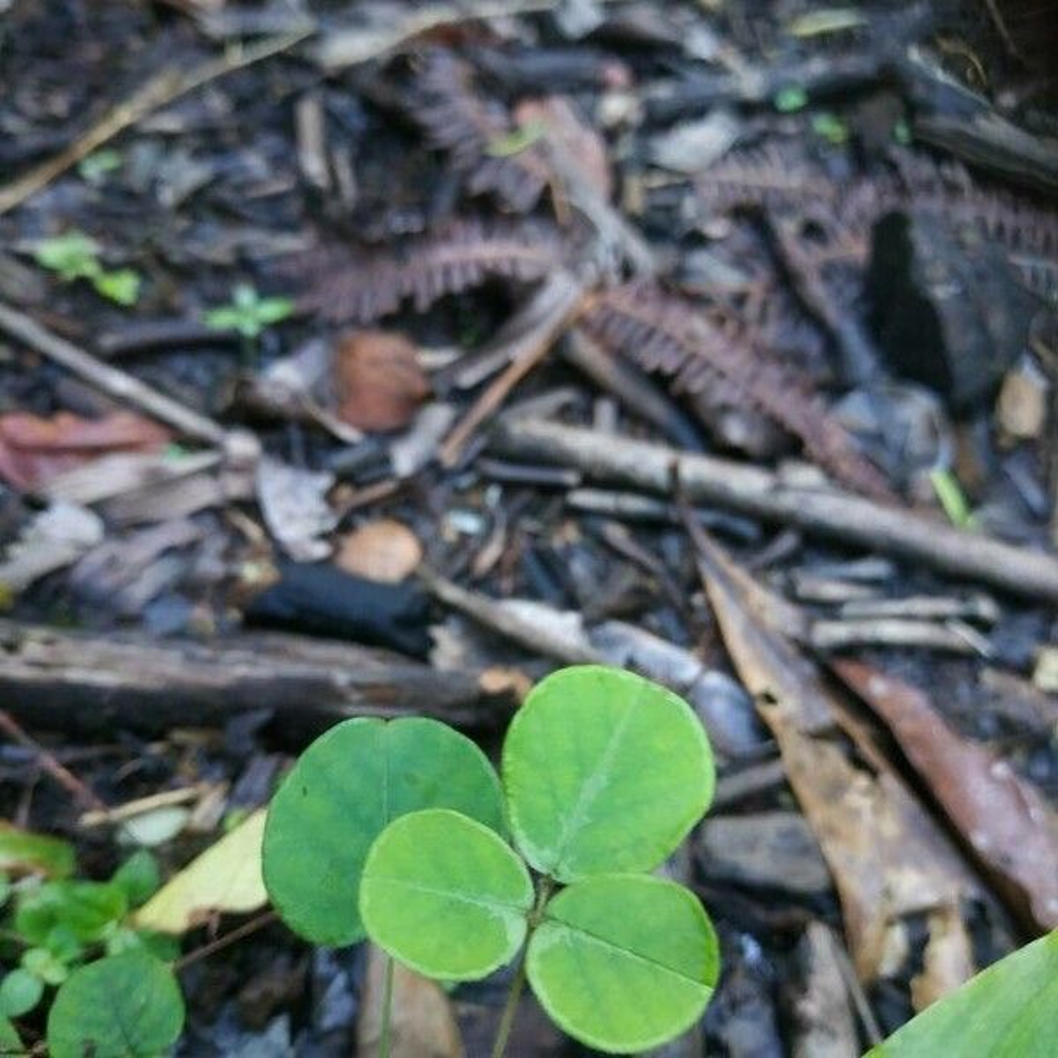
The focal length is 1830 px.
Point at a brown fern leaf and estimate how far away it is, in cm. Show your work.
Pixel: (727, 372)
Endpoints: (600, 295), (889, 489)
Apparent size = √((889 − 600)² + (489 − 295)²) = 348 px
Physical size ≈ 5.8 cm
Depth = focal length × physical size / apparent size = 1830 × 5.8 / 348 = 30.5 cm
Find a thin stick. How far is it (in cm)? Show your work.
Pixel: (521, 355)
Endpoints: (443, 464), (573, 277)
Apparent size = √((573 − 443)² + (464 − 277)²) = 228 px
Physical size ≈ 3.9 cm
Depth = focal length × physical size / apparent size = 1830 × 3.9 / 228 = 31.3 cm
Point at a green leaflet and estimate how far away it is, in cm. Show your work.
Pixel: (362, 812)
Endpoints: (270, 894), (457, 732)
Apparent size = √((457 − 270)² + (894 − 732)²) = 247 px
Physical size ≈ 2.5 cm
Depth = focal length × physical size / apparent size = 1830 × 2.5 / 247 = 18.5 cm
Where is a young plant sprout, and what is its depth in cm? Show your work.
Pixel: (514, 856)
Endpoints: (270, 817), (693, 894)
Apparent size = √((693 − 270)² + (894 − 817)²) = 430 px
Physical size ≈ 4.2 cm
Depth = focal length × physical size / apparent size = 1830 × 4.2 / 430 = 17.9 cm
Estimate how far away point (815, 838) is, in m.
0.242
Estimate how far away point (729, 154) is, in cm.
35.3
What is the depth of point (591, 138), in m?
0.358
